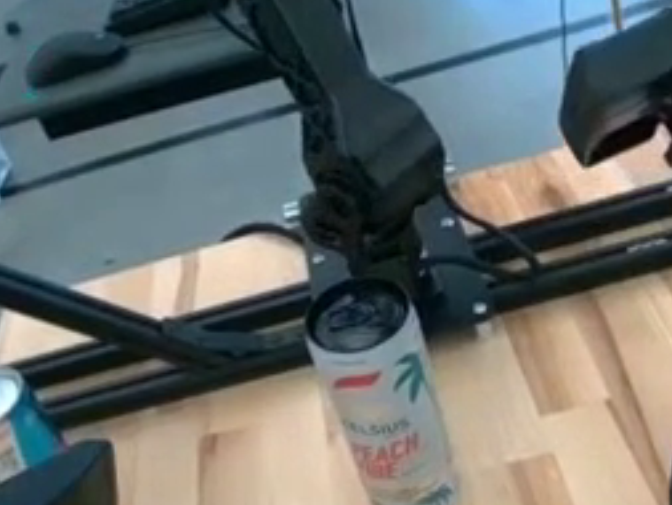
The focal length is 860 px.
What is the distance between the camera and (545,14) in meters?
2.799

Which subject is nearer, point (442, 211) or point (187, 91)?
point (442, 211)

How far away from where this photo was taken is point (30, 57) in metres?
1.052

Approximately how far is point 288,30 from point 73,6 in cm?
75.6

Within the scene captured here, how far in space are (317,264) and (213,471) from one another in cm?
18.7

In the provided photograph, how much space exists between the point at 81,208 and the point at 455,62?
1.232 meters

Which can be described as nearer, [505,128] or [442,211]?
[442,211]

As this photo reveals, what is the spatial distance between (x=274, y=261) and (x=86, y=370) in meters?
0.182

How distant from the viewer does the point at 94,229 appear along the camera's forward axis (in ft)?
8.232

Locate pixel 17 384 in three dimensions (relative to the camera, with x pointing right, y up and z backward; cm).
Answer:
(-18.6, -7.7, -49.2)

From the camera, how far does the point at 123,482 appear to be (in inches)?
23.22

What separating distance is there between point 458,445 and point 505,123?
1928 millimetres

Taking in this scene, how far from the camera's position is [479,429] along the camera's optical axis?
548mm

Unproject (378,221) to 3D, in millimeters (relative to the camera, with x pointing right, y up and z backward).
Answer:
(27, 19, -565)

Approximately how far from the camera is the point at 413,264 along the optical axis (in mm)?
612

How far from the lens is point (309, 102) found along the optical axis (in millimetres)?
541

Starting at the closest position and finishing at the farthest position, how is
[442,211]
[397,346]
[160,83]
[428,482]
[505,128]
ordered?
[397,346] → [428,482] → [442,211] → [160,83] → [505,128]

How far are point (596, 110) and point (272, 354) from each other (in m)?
0.413

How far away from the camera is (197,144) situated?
275.9cm

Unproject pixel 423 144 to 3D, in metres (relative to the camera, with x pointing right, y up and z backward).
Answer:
(0.055, 0.068, -0.556)

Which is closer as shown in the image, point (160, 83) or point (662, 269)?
point (662, 269)

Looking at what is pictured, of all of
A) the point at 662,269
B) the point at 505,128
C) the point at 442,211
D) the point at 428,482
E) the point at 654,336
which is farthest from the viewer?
the point at 505,128

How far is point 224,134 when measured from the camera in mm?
2781
